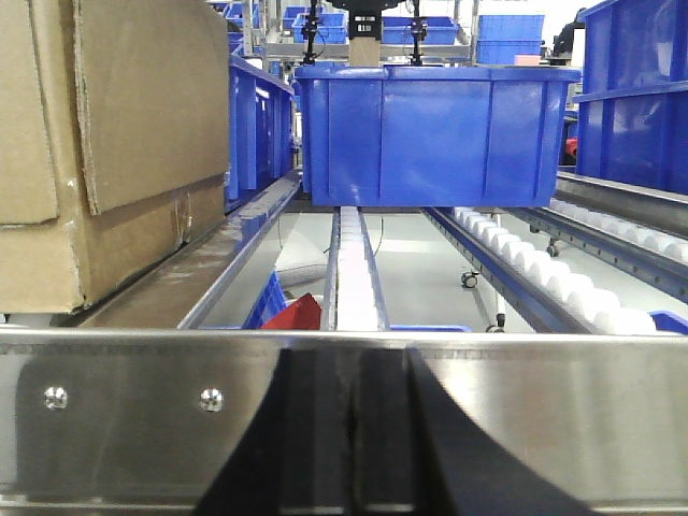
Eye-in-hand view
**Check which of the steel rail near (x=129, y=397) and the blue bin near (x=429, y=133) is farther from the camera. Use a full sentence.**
Comparing how far the steel rail near (x=129, y=397) and the blue bin near (x=429, y=133) are from the camera, the farther is the blue bin.

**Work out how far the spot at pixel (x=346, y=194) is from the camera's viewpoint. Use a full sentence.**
From the lens, the spot at pixel (x=346, y=194) is about 70.5 cm away.

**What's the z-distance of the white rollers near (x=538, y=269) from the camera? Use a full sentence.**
Measured from the camera, the white rollers near (x=538, y=269) are 42.3 cm away.

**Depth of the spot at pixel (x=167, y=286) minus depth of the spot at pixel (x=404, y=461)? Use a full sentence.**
In this image, the spot at pixel (x=167, y=286) is behind the spot at pixel (x=404, y=461) by roughly 23.4 cm.

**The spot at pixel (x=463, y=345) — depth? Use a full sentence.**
The z-distance from the camera to the spot at pixel (x=463, y=345) is 20.6 cm.

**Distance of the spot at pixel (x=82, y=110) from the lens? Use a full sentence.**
The photo places the spot at pixel (x=82, y=110) at a depth of 25.0 cm.

